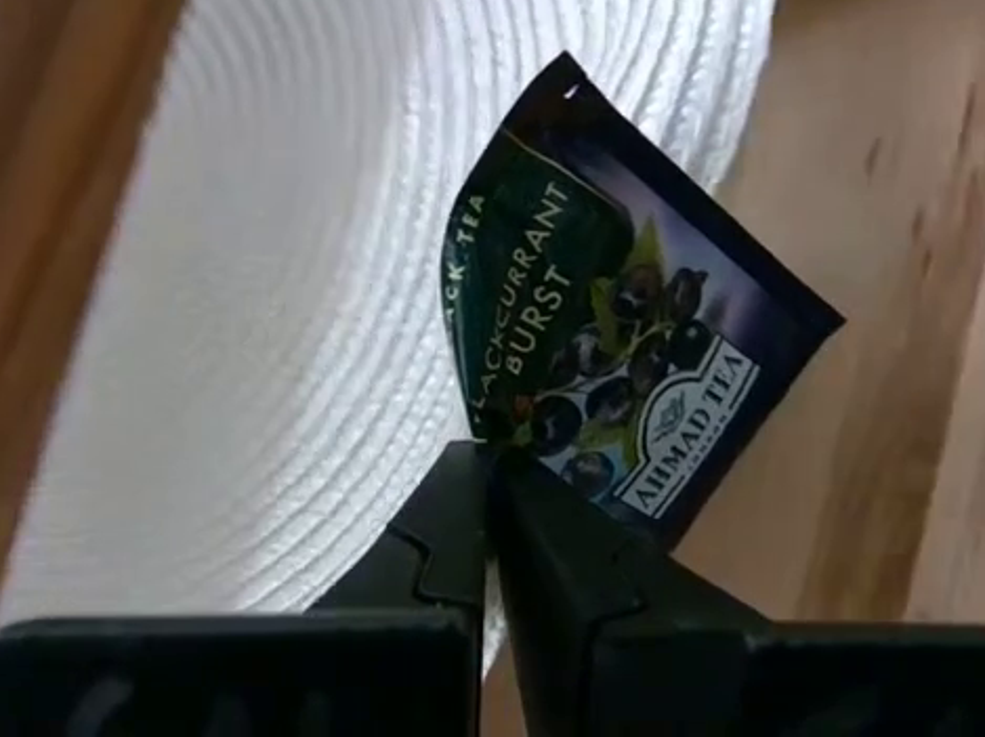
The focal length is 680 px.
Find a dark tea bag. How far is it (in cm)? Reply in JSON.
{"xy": [639, 330], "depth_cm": 10.5}
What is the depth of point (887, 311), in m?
0.13
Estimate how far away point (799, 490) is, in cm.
12.7
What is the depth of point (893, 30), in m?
0.13
